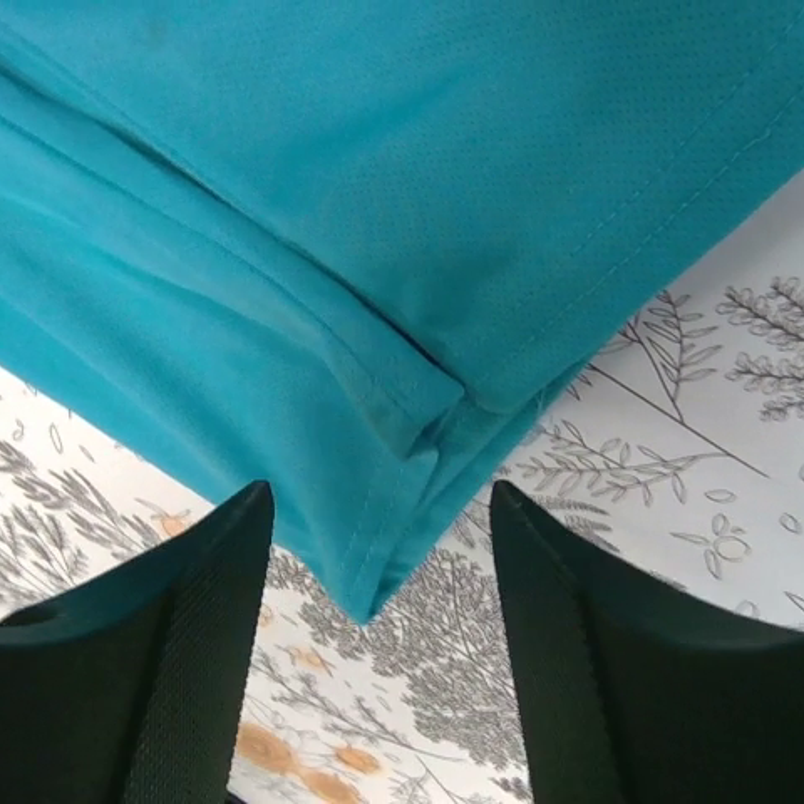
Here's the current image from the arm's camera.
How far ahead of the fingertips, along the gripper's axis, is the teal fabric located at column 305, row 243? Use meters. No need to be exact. 0.05
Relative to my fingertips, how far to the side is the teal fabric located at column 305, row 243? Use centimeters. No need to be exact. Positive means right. -2
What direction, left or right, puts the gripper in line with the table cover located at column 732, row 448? right
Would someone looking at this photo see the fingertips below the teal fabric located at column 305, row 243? yes
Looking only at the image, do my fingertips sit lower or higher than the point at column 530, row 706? higher
